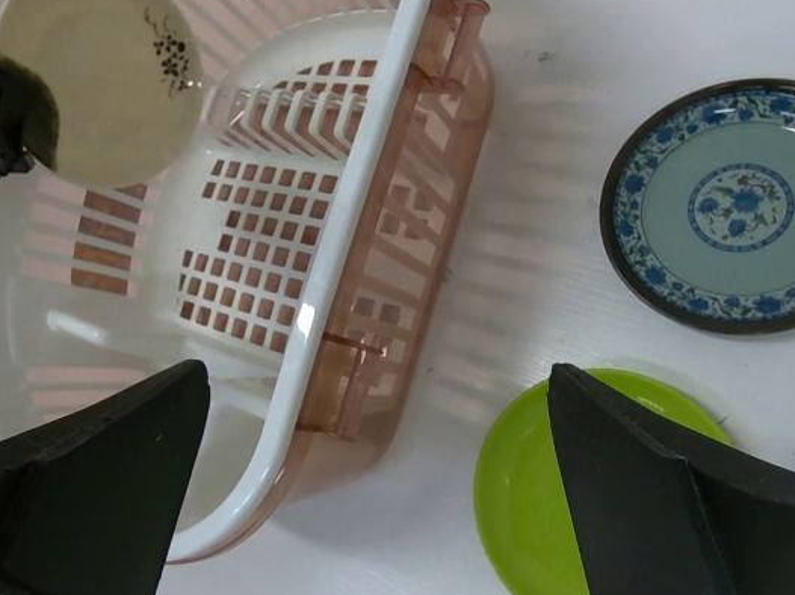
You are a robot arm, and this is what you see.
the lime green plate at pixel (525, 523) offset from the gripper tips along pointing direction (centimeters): 4.5
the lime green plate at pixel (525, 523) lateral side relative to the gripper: right
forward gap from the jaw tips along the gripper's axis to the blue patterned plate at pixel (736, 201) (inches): 7.3
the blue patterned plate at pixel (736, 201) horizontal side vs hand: right
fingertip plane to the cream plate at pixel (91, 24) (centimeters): 32.0
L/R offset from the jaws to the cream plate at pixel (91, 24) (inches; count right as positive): -8.1
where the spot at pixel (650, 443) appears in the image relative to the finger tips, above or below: below
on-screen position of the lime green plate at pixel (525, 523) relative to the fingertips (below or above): below
